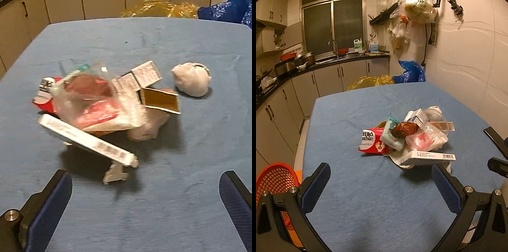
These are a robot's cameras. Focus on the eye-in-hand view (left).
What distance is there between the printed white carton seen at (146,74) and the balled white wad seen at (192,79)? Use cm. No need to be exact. It's about 8 centimetres.
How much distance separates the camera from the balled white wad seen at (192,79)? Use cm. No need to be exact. Close to 33 centimetres.
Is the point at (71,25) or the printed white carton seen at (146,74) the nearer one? That's the printed white carton seen at (146,74).
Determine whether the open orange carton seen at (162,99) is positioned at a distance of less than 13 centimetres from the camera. no
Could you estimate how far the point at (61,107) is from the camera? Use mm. Roughly 286 millimetres.
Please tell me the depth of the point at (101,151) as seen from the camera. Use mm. It's roughly 218 millimetres from the lens.
